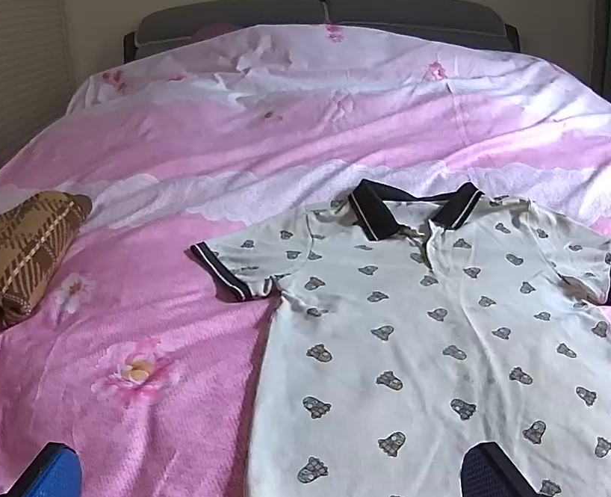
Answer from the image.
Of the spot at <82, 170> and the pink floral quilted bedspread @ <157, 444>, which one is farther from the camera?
The spot at <82, 170>
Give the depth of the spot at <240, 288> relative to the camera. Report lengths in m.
About 0.482 m
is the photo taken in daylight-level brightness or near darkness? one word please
daylight
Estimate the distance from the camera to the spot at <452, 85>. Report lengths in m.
About 0.857 m
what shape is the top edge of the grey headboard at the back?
wide with rounded corners
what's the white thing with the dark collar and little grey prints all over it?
it's a short-sleeved polo shirt.
